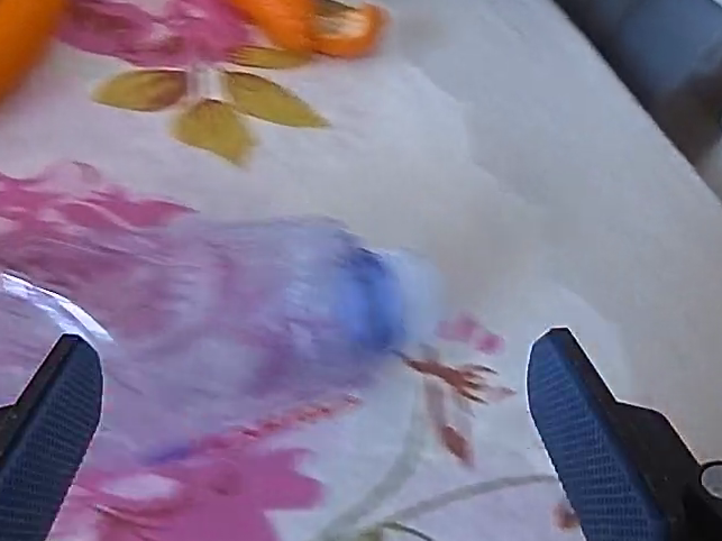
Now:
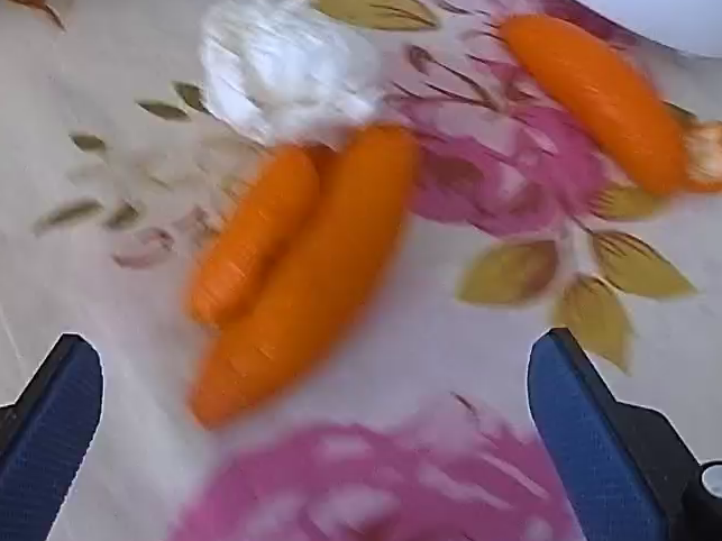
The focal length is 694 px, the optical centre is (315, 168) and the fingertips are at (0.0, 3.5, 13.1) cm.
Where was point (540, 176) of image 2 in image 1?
[186, 32]
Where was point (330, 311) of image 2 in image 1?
out of view
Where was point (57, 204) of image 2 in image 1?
out of view
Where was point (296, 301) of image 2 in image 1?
out of view
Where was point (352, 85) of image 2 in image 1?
out of view
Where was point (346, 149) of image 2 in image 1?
out of view
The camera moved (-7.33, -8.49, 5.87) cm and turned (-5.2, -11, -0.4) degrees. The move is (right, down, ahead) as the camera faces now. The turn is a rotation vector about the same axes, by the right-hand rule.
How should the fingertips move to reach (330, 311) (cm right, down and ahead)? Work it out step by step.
In image 1: out of view, so can't triangulate
Depth by eye: about 16.3 cm
Right of the camera = (x - centre x) * depth / focal length = (330 - 315) * 16.3 / 694 = 0.4 cm
Down from the camera = (y - centre y) * depth / focal length = (311 - 168) * 16.3 / 694 = 3.4 cm
From the fingertips = (right, down, depth) - fingertips = (0.4, 3.4, 16.3) - (0.0, 3.5, 13.1) = (0.4, -0.1, 3.2) cm
If I closed now, would that point be between the fingertips? no
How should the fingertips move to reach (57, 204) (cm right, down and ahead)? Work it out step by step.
In image 1: out of view, so can't triangulate
Depth by eye: about 18.0 cm
Right of the camera: about -7.0 cm
Down from the camera: about 1.0 cm
From the fingertips = (right, down, depth) - fingertips = (-7.0, 1.0, 18.0) - (0.0, 3.5, 13.1) = (-7.0, -2.5, 4.9) cm
If I closed now, would that point be between the fingertips? no
